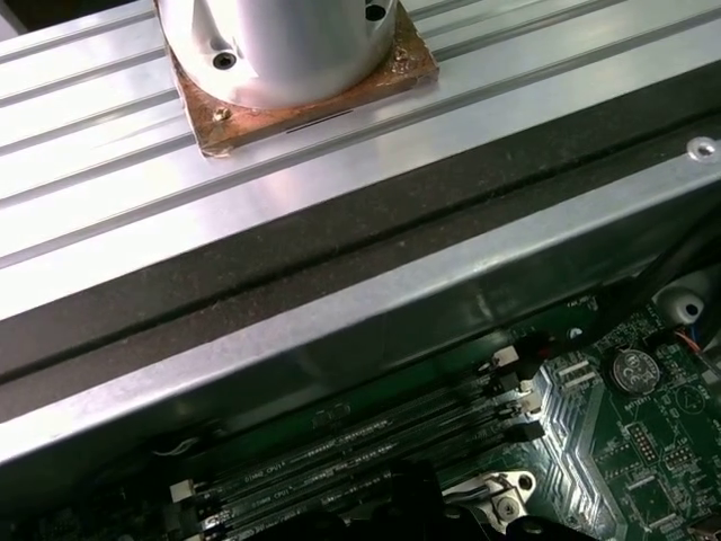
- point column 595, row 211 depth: 0.066 m
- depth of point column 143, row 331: 0.061 m
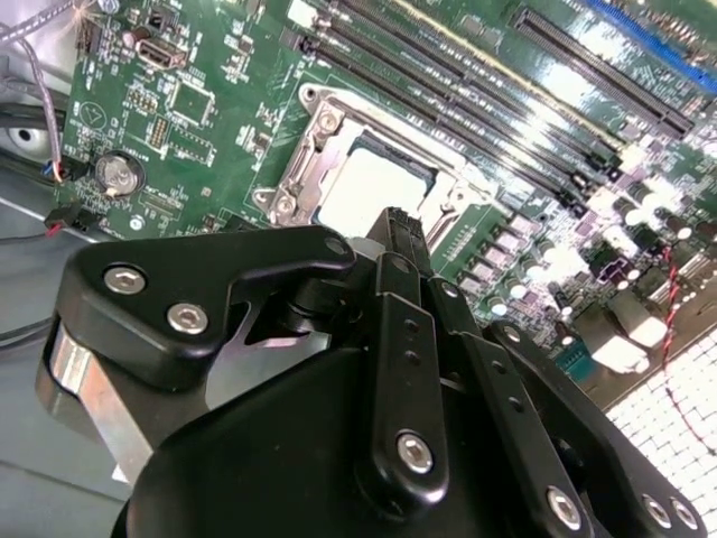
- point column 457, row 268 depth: 0.237 m
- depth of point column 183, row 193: 0.223 m
